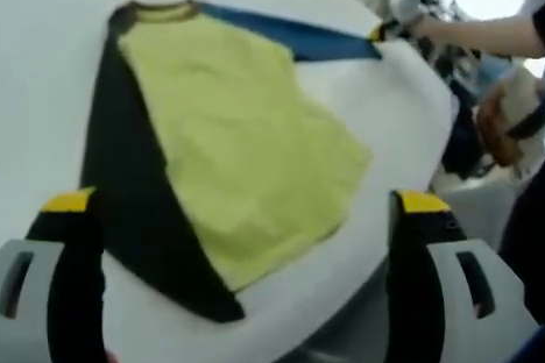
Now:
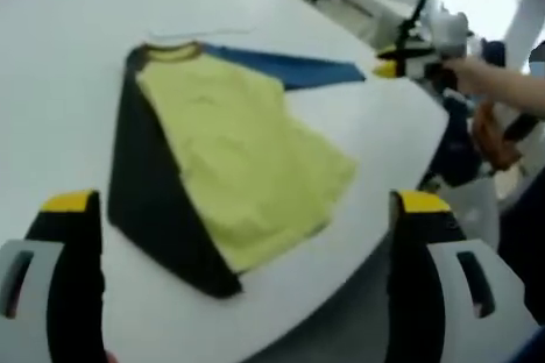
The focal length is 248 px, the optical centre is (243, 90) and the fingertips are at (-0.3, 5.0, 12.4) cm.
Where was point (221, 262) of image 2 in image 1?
[216, 278]
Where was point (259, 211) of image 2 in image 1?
[262, 209]
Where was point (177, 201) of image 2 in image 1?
[162, 201]
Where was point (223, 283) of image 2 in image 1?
[220, 306]
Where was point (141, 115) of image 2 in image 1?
[121, 89]
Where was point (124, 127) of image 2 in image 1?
[100, 103]
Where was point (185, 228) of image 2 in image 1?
[172, 236]
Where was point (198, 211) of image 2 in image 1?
[188, 213]
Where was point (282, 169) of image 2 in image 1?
[291, 157]
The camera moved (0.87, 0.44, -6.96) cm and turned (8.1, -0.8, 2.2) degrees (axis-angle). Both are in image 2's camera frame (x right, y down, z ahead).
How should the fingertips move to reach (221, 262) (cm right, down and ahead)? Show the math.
Match in image 1: (216, 278)
Lens distortion: too large to triangulate
Estimated depth ≈ 20.1 cm
Right of the camera ≈ -2.1 cm
Down from the camera ≈ 17.0 cm
Offset = (right, down, depth) - fingertips = (-2.1, 17.0, 20.1) - (-0.3, 5.0, 12.4) = (-1.8, 12.0, 7.7) cm
Is that point where the fingertips would close? no
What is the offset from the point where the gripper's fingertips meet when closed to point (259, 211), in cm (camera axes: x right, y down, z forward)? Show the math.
Match in image 1: (262, 209)
Lens distortion: noticeable, but triangulation still works here
Without the rotation = (262, 209) rotated by (-8.1, 0.8, -2.2) degrees = (273, 255)
Disparity in y = 255 - 211 = 44 px
Pixels from centre = 255 - 90 = 165 px
Depth = (focal length × move down - pixels from centre × move ahead) / disparity = (248 × 0.44 - 165 × (-6.96)) / 44 = (109.12 - (-1148.4)) / 44 = 1257.52 / 44 = 28.6 cm
Right of the camera ≈ 2.0 cm
Down from the camera ≈ 15.3 cm
Offset = (right, down, depth) - fingertips = (2.0, 15.3, 28.6) - (-0.3, 5.0, 12.4) = (2.3, 10.3, 16.2) cm
Is that point where the fingertips would close? no
